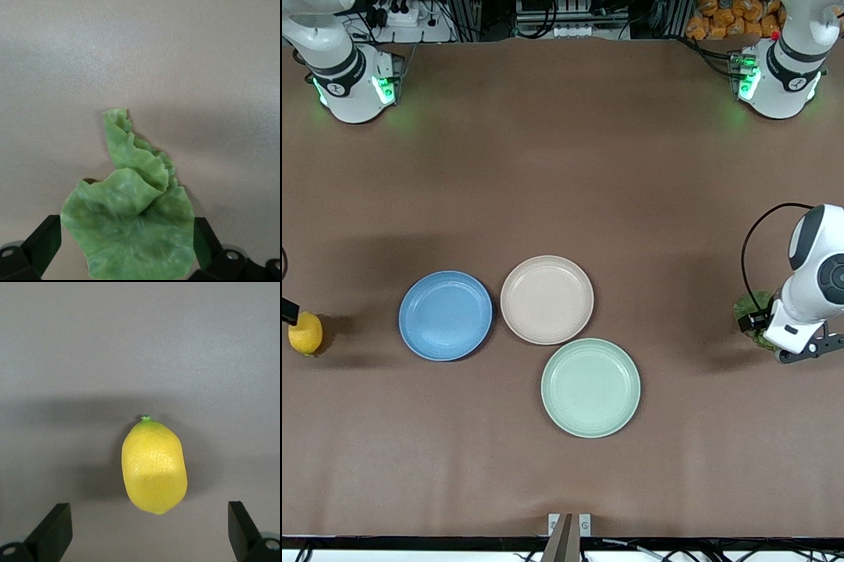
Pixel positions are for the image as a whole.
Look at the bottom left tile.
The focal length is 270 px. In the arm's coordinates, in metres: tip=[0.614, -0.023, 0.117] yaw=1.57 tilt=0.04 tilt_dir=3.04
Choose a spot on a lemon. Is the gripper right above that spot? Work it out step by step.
Lemon: pixel (153, 466)
Spot straight below the gripper: (154, 473)
Error right in the image ~ -0.001 m
Error up in the image ~ 0.005 m
Image right, in the arm's axes = (cos(yaw), sin(yaw)) = (cos(1.57), sin(1.57)) = (0.001, 1.000)
Image up, in the arm's axes = (-sin(yaw), cos(yaw)) = (-1.000, 0.001)
Move = error right * image right + error up * image up = -0.001 * (0.001, 1.000) + 0.005 * (-1.000, 0.001) = (-0.005, -0.001) m
Goal = tip + move = (0.614, -0.023) + (-0.005, -0.001) = (0.609, -0.024) m
Length of the move = sqrt((-0.005)**2 + (-0.001)**2) = 0.005 m
Lined up (within 0.02 m)? 0.005 < 0.02, so yes
